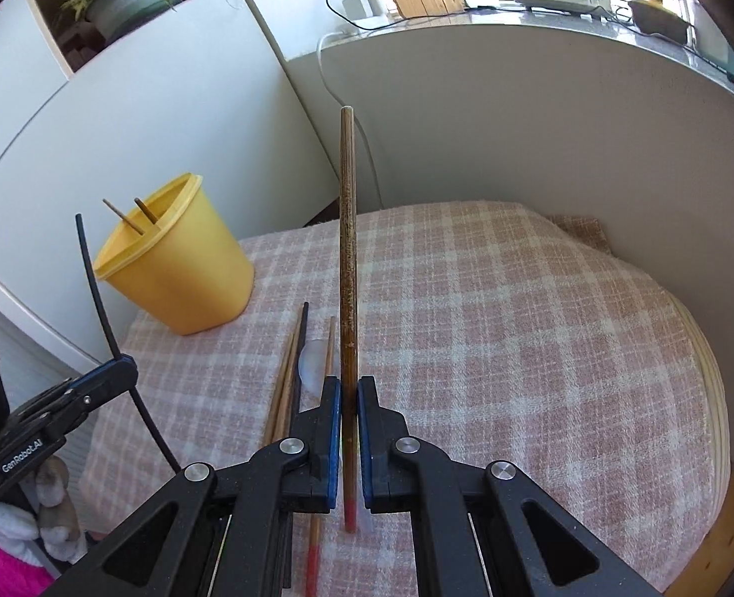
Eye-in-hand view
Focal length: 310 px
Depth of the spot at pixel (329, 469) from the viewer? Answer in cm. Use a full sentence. The spot at pixel (329, 469) sits 7.2 cm from the camera.
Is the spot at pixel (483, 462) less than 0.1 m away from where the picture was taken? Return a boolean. false
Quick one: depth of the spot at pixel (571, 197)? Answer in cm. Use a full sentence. The z-distance from the camera to the spot at pixel (571, 197) is 25.2 cm.
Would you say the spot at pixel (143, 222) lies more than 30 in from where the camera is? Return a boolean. false
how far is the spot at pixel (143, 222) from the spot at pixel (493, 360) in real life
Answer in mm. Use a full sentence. A string stretched from the spot at pixel (493, 360) to the spot at pixel (143, 222) would measure 433 mm.
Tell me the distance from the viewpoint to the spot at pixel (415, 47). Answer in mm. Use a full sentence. Looking through the camera, the spot at pixel (415, 47) is about 246 mm away.
